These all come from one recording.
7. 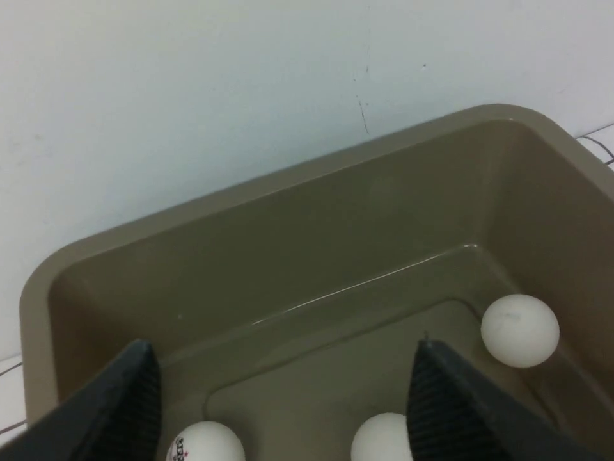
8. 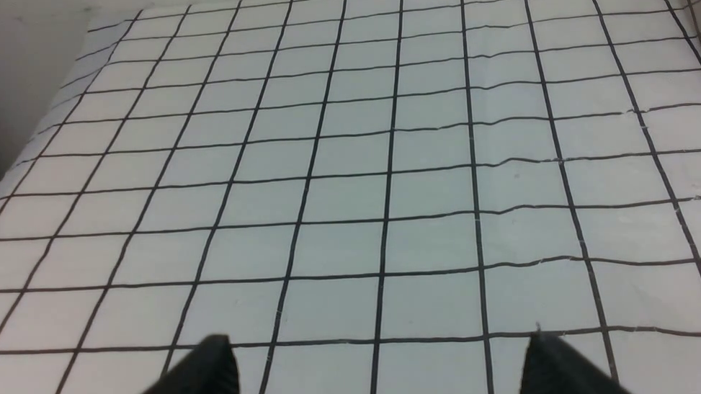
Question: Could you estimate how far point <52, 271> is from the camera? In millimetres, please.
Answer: Roughly 342 millimeters from the viewpoint.

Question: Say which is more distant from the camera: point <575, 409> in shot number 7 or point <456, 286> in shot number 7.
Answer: My answer is point <456, 286> in shot number 7.

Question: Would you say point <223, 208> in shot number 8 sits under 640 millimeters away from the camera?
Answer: Yep.

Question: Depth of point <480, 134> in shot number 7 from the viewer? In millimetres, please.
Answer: I'd say 352 millimeters.

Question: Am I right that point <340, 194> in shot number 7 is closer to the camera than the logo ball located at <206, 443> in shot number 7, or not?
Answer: Nope.

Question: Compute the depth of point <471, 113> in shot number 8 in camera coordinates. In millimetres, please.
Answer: Looks like 397 millimeters.

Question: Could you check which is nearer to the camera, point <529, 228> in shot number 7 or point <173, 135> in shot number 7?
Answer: Looks like point <173, 135> in shot number 7.

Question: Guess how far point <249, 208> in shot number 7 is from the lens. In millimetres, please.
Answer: I'd estimate 305 millimeters.

